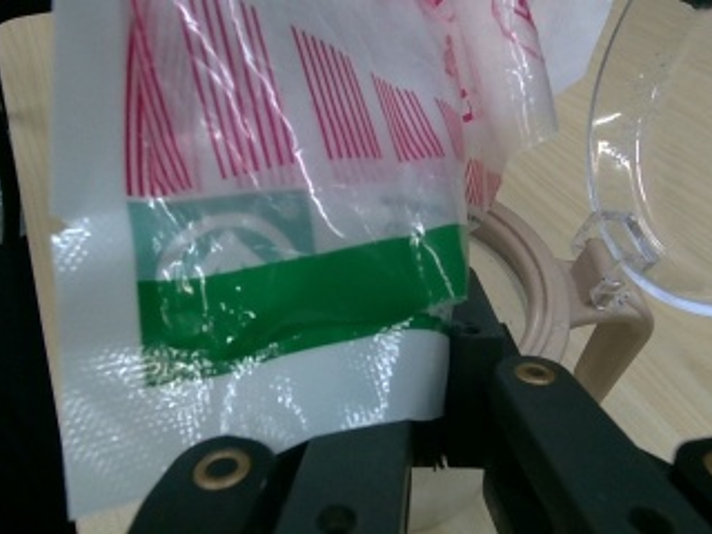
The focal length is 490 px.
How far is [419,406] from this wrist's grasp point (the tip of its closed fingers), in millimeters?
43

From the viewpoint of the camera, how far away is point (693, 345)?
213 millimetres

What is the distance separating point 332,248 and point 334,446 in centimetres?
2.8

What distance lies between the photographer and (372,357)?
0.07 metres

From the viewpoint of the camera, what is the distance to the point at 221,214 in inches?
2.80

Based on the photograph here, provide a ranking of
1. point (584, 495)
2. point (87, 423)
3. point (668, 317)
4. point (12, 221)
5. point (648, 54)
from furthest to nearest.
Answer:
point (12, 221) > point (668, 317) > point (648, 54) > point (87, 423) > point (584, 495)

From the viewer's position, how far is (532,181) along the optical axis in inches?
11.36

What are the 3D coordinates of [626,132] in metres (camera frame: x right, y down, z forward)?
(0.067, -0.033, 0.115)

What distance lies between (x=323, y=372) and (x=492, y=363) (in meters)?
0.03

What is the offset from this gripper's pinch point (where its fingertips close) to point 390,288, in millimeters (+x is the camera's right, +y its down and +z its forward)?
(-10, -3, -37)

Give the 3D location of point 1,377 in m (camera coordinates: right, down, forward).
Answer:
(-0.207, 0.065, 0.294)

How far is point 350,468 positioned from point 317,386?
0.044 ft

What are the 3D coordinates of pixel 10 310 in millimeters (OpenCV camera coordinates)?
(-221, 28, 321)

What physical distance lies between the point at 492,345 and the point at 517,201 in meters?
0.22

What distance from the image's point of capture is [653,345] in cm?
21.4

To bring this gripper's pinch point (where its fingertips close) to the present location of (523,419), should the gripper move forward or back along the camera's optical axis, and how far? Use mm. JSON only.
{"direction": "back", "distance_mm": 49}

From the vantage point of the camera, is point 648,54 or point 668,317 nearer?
point 648,54

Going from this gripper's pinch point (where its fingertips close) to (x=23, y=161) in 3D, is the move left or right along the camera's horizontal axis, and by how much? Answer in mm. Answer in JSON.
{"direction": "left", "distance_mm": 216}

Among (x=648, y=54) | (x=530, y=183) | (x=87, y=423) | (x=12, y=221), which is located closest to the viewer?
(x=87, y=423)

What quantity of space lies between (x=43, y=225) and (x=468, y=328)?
26.5 centimetres

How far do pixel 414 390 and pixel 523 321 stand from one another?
6.4 cm

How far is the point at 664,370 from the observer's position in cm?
20.6

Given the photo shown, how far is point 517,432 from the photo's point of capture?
0.06m

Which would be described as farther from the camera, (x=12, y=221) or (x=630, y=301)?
(x=12, y=221)

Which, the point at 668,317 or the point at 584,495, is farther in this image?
the point at 668,317

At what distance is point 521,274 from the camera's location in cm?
12.9

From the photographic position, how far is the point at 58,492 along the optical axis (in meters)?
0.28
